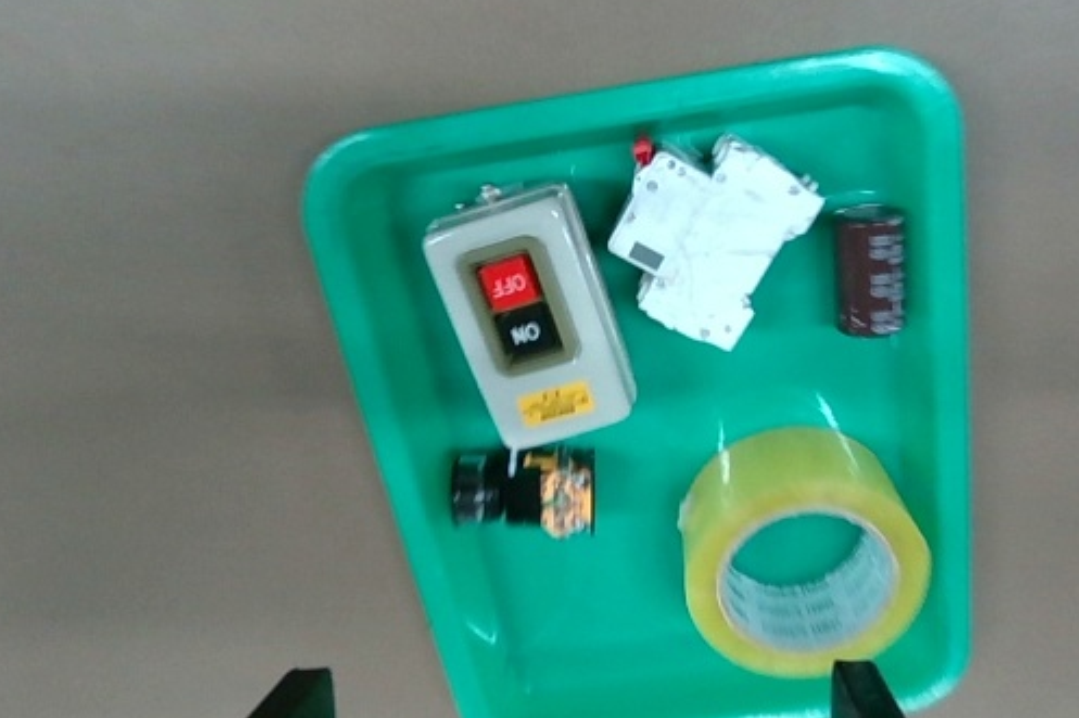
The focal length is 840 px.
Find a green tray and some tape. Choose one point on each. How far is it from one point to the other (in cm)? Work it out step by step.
Green tray: pixel (574, 651), depth ≈ 45.6 cm
Tape: pixel (804, 549), depth ≈ 43.3 cm
Gap in the image plane ≈ 13.5 cm
Depth gap = 45.6 − 43.3 = 2.3 cm
Straight-line distance = √(gap in the image plane² + depth gap²) = √(13.5² + 2.3²) = 13.7 cm
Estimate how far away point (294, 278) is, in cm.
37.5
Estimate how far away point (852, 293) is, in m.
0.352
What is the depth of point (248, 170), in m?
0.357
